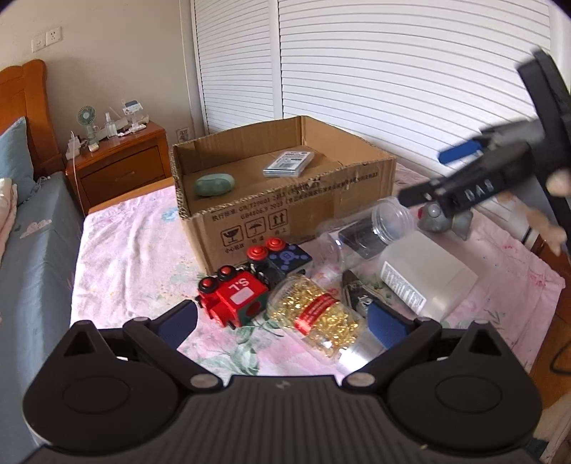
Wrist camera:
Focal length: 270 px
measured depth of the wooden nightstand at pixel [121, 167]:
37 in
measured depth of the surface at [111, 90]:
40 in
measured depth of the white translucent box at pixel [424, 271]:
8 in
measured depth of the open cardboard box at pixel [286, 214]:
10 in
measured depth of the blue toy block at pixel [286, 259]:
10 in
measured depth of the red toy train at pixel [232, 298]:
8 in
